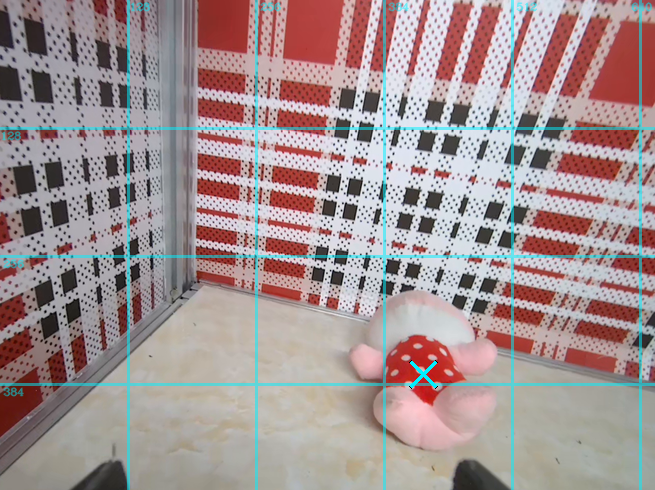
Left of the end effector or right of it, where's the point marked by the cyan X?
right
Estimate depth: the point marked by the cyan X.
305 mm
